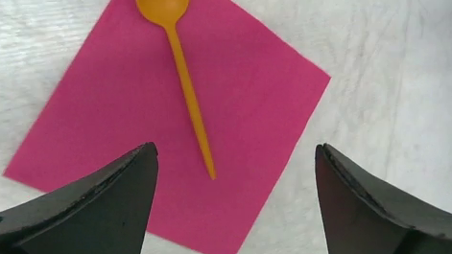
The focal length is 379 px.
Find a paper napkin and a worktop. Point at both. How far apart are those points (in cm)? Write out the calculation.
Paper napkin: pixel (252, 123), depth ≈ 33.8 cm
Worktop: pixel (425, 113), depth ≈ 43.0 cm
Offset in the image plane ≈ 19.8 cm
Depth offset = 43.0 - 33.8 = 9.2 cm
Distance = sqrt(offset in the image plane^2 + depth offset^2) = sqrt(19.8^2 + 9.2^2) = 21.8 cm
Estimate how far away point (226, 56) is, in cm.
32.1
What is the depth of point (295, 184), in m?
0.366
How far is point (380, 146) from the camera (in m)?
0.406
